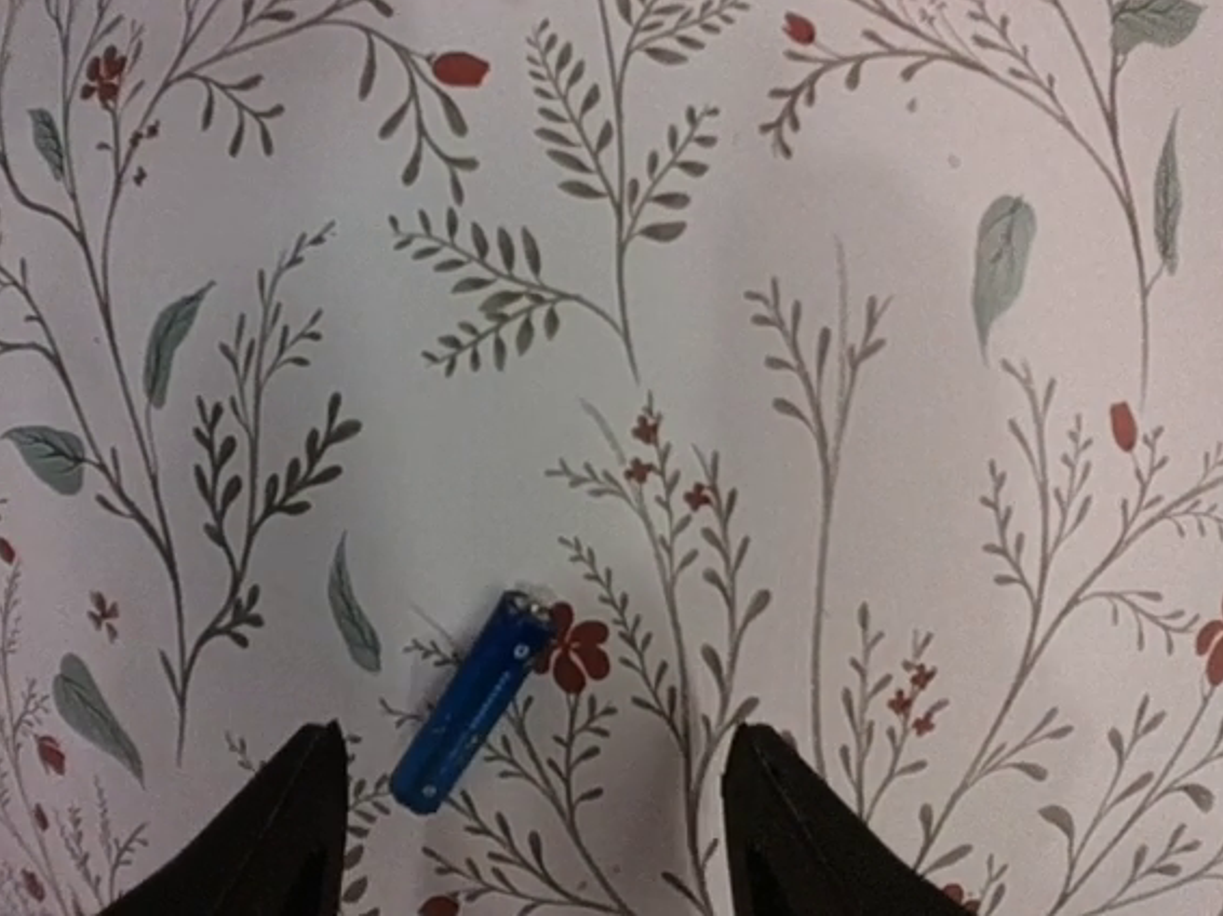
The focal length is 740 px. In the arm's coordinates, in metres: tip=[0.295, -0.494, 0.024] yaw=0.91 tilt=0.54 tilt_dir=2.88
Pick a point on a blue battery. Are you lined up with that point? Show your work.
Blue battery: at (472, 701)
Where the gripper would land: (566, 714)
Gap right in the image ~ -0.014 m
Gap up in the image ~ 0.003 m
Image right, in the arm's axes = (cos(yaw), sin(yaw)) = (cos(0.91), sin(0.91)) = (0.614, 0.790)
Image up, in the arm's axes = (-sin(yaw), cos(yaw)) = (-0.790, 0.614)
Move = gap right * image right + gap up * image up = -0.014 * (0.614, 0.790) + 0.003 * (-0.790, 0.614) = (-0.011, -0.009) m
Target = tip + move = (0.295, -0.494) + (-0.011, -0.009) = (0.284, -0.503) m
Length of the move = sqrt((-0.011)**2 + (-0.009)**2) = 0.014 m
Lined up (within 0.02 m)? 0.014 < 0.02, so yes
